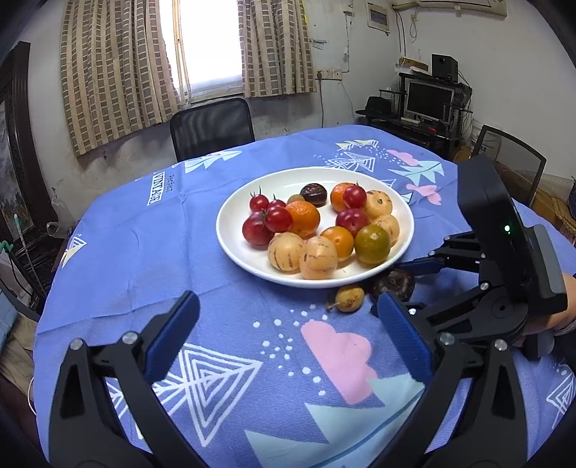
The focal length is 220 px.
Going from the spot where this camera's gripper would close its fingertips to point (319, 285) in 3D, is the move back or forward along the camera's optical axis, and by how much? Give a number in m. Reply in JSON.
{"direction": "forward", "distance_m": 0.054}

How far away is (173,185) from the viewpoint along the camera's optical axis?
0.450 metres

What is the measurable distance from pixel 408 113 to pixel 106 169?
89.59 inches

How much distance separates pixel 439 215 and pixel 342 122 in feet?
4.875

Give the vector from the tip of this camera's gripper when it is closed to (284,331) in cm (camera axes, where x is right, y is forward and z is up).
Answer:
(-0.3, 5.5, -5.8)

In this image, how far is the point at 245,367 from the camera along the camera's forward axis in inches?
6.24

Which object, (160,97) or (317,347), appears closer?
(317,347)

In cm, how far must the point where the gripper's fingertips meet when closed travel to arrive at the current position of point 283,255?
8.6

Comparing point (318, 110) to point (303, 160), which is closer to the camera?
point (303, 160)

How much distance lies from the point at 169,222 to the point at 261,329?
247 mm

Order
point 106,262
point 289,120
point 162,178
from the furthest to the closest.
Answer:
point 289,120, point 162,178, point 106,262

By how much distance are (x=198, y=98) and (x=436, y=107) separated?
1672mm

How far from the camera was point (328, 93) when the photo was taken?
136.5 cm

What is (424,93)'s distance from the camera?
1254 millimetres

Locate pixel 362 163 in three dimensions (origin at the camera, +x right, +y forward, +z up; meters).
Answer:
(0.169, 0.467, 0.148)

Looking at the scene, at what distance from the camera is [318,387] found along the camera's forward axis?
0.140 metres

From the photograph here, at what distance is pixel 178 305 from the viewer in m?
0.090

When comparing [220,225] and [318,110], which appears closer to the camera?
[220,225]

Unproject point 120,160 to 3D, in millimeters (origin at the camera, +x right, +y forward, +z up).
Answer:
(-1007, 994, 408)

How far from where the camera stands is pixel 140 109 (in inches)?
33.15

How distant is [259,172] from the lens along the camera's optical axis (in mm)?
454

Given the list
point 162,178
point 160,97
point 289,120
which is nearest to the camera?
point 162,178

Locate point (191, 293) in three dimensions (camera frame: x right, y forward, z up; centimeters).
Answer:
(-5.0, 10.3, -3.3)

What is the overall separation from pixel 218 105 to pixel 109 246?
95.5 centimetres

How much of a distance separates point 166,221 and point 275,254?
0.227 metres

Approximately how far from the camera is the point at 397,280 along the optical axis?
194 millimetres

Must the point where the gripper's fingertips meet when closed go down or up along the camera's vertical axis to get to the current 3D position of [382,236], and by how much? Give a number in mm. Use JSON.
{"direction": "up", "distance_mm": 27}
